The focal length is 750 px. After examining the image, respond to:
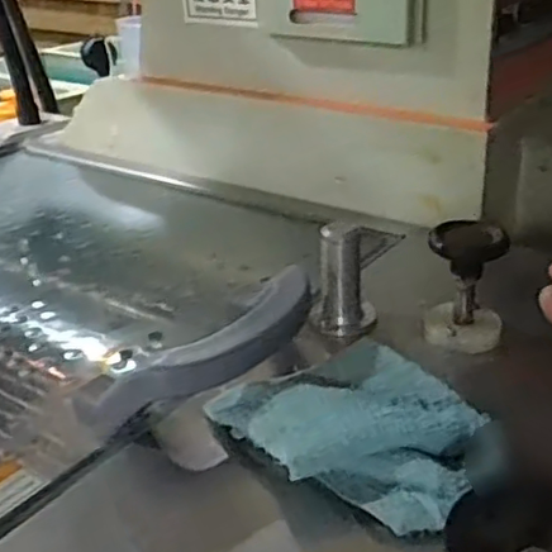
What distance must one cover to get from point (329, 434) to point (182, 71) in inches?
31.95

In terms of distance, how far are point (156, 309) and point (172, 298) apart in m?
0.035

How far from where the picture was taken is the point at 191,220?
1.080m

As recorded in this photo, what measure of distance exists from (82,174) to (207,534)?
86.6 cm

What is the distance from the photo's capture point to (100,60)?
64.97 inches

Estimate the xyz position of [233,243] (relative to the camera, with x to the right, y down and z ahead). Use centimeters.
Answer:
(-5.6, -4.4, 101.4)

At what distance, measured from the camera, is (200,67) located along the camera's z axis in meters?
1.177

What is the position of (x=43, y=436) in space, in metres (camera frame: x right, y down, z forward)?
(-0.191, 0.132, 0.641)

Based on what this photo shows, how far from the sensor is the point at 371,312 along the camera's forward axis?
0.782 metres

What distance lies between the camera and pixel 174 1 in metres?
1.154

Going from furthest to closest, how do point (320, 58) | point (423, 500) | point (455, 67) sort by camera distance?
point (320, 58) > point (455, 67) > point (423, 500)

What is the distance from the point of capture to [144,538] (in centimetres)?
51.4

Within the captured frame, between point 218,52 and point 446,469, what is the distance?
2.642 feet

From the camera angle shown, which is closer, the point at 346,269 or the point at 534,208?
the point at 346,269

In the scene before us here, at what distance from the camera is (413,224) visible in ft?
3.233

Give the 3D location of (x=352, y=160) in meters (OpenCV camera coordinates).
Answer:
(0.109, -0.165, 1.062)

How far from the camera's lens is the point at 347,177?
3.547 ft

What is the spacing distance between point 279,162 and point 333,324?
45.1 centimetres

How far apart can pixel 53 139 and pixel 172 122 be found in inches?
10.89

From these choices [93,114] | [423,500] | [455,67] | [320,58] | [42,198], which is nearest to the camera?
[423,500]

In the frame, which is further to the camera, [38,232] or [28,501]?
[38,232]

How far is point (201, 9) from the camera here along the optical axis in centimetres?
112.9

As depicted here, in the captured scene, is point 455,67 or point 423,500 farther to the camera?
point 455,67
